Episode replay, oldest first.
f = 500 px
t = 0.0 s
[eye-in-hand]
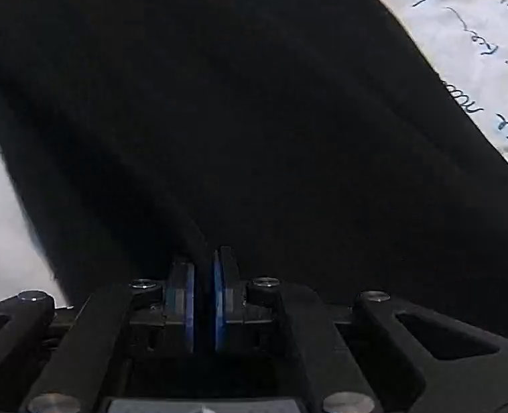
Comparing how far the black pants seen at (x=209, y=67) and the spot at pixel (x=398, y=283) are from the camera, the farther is the black pants seen at (x=209, y=67).
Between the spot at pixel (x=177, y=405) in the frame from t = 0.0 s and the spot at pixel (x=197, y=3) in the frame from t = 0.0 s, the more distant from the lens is the spot at pixel (x=197, y=3) in the frame from t = 0.0 s.
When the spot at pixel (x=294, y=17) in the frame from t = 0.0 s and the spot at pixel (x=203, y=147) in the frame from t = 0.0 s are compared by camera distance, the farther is the spot at pixel (x=294, y=17) in the frame from t = 0.0 s.
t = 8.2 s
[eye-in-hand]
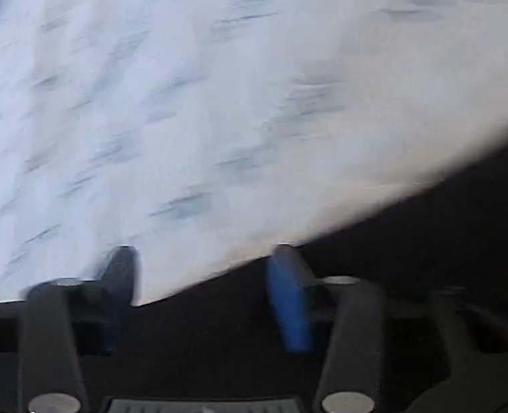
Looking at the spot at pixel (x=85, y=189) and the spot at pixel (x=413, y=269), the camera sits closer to the spot at pixel (x=413, y=269).
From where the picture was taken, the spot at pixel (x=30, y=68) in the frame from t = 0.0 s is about 186 millimeters away.
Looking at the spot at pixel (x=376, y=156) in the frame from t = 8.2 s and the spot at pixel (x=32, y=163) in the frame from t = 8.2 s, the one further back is the spot at pixel (x=32, y=163) in the frame from t = 8.2 s.
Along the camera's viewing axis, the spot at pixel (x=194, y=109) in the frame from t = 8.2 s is 222 millimeters out.
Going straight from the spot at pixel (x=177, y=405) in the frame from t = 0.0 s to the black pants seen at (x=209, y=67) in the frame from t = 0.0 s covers 149 millimeters.
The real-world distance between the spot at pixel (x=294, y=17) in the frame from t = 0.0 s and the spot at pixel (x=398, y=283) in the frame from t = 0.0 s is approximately 152 millimeters.
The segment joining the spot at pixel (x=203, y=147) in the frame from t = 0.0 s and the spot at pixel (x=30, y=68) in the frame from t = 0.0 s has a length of 84 millimeters.
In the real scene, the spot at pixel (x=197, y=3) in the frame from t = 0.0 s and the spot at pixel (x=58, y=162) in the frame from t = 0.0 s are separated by 95 millimeters, point to point.
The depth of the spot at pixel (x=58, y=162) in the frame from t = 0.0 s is 166 millimeters.
